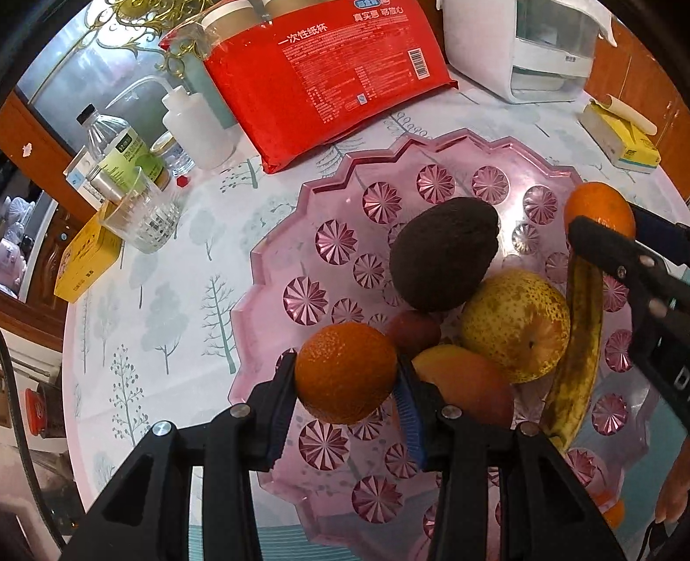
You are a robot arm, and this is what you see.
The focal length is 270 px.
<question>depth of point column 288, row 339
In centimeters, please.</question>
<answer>15 centimeters</answer>
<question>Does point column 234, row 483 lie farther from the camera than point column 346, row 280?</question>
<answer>No</answer>
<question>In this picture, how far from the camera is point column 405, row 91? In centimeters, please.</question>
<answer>26 centimeters</answer>
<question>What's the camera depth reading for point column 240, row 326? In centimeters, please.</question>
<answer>13 centimeters</answer>
